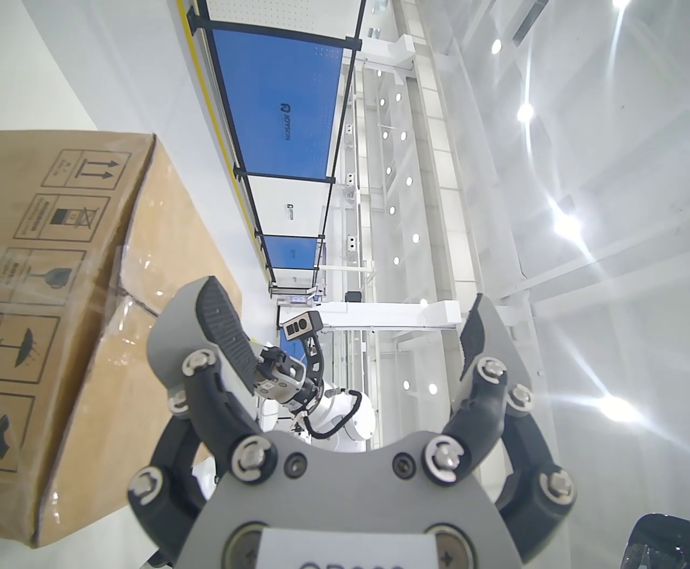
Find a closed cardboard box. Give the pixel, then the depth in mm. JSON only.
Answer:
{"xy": [70, 302], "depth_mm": 121}

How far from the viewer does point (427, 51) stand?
8.815 meters

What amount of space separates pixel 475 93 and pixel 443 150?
5.786ft

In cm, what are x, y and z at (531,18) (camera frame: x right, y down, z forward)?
(418.9, -624.9, 527.3)

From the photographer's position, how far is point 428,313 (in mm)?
8027

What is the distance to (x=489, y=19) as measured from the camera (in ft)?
21.280

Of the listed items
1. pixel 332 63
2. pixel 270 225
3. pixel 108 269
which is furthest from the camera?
pixel 270 225

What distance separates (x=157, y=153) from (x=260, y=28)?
7.647 feet

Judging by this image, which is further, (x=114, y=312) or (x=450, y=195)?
(x=450, y=195)

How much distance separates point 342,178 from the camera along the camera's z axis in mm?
9673

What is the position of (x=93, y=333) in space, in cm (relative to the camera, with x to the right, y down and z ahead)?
(-13.7, 2.5, 12.9)

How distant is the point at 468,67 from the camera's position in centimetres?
755.4

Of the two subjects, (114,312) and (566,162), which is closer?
(114,312)

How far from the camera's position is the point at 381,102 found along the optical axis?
10.307m

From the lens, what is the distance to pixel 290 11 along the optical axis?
1.597 m

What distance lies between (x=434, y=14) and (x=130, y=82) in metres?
11.931

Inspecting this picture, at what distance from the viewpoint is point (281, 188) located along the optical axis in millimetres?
3271

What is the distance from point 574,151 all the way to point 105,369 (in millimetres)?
7089
